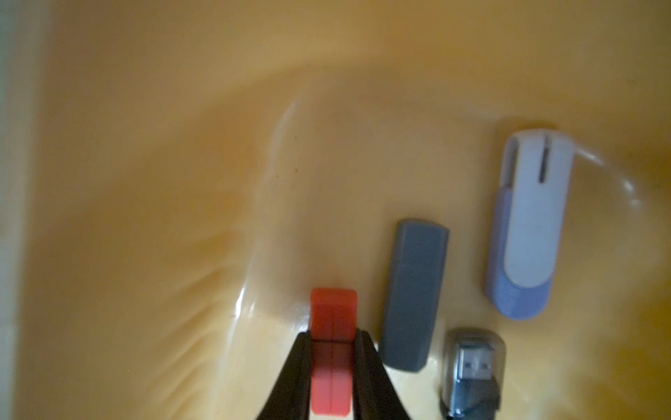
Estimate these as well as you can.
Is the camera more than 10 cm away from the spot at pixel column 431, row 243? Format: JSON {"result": false}
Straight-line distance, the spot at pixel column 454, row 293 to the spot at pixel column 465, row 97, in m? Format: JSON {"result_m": 0.066}
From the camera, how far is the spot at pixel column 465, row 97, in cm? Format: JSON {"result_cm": 7.7}
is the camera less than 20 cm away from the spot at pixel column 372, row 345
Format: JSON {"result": true}
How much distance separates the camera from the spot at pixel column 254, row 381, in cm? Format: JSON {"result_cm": 11.1}
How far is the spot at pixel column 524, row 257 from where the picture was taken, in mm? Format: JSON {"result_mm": 77}
